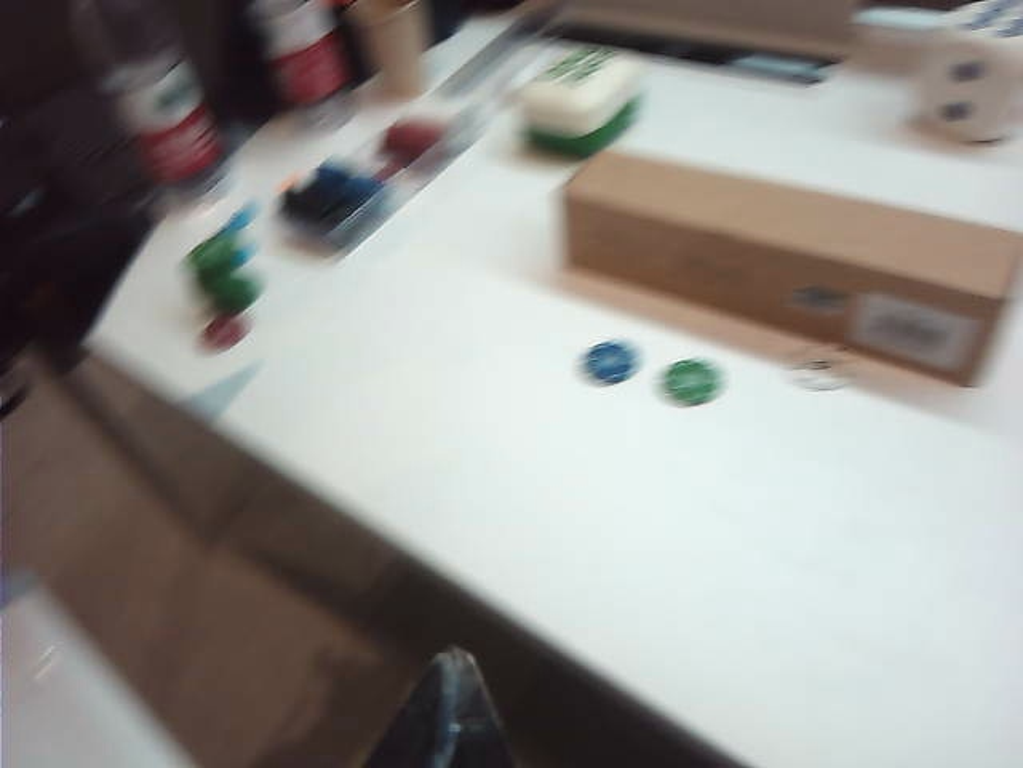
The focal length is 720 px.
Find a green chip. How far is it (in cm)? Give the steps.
Pixel: (694, 383)
Edges: (664, 381), (721, 381)
Size in the image = 721 - 664 = 57 px
Real size ~ 3.6 cm
Depth = focal length * real size / size in the image = 720 * 3.6 / 57 = 45.5 cm
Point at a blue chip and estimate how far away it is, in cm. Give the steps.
Pixel: (613, 360)
Edges: (584, 362), (636, 362)
Size in the image = 636 - 584 = 52 px
Real size ~ 3.5 cm
Depth = focal length * real size / size in the image = 720 * 3.5 / 52 = 48.5 cm
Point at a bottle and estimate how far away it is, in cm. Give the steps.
Pixel: (130, 40)
Edges: (116, 109), (192, 71)
Size in the image = sqrt((192 - 116)**2 + (109 - 71)**2) = 85 px
Real size ~ 7.4 cm
Depth = focal length * real size / size in the image = 720 * 7.4 / 85 = 62.7 cm
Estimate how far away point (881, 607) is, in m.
0.355
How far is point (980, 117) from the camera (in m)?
0.567
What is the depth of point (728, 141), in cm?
64.4
